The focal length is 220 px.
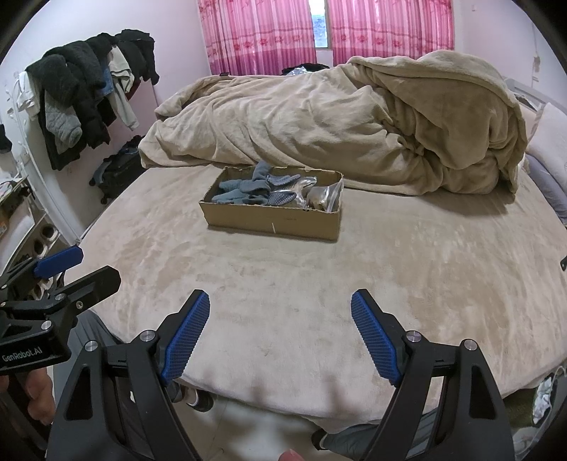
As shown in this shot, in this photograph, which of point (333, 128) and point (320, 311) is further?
point (333, 128)

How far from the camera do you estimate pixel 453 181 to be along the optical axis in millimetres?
425

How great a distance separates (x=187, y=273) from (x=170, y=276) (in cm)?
3.4

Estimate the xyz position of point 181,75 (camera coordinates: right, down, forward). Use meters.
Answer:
(-1.109, -1.776, 1.803)

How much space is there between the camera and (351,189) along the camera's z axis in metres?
0.479

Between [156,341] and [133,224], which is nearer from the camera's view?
[156,341]

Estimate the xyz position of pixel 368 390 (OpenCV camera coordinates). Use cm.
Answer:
(11.3, 20.1, 20.8)

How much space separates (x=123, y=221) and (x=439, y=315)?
2.350 feet

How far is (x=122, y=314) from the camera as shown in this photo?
11.97 inches

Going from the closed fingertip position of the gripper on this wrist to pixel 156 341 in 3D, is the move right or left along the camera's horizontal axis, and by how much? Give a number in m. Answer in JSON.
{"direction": "left", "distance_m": 0.051}

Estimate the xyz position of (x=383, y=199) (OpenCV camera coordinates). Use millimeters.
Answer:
(231, -73, 444)

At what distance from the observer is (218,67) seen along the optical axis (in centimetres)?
218.4

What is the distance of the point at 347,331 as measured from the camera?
264mm

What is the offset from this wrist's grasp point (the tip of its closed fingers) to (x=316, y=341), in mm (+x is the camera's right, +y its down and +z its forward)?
(46, 107, 132)

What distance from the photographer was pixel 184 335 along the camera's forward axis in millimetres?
81

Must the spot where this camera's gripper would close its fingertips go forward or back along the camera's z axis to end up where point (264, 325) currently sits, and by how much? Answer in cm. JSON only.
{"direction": "forward", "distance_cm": 15.4}

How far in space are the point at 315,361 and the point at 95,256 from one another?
0.541 meters

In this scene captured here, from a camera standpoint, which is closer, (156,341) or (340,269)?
(156,341)

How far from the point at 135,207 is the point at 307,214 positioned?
1.584ft

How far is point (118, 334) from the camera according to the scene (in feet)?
0.940

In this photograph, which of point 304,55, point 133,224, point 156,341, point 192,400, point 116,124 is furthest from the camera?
point 304,55

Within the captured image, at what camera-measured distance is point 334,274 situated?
0.326 metres

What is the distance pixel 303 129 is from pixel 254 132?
130mm

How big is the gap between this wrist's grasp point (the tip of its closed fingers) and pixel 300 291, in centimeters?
19.2

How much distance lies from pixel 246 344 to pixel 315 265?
0.527 ft

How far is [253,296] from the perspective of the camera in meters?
0.315

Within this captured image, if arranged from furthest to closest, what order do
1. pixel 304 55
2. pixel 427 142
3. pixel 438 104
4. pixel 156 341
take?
1. pixel 304 55
2. pixel 427 142
3. pixel 438 104
4. pixel 156 341
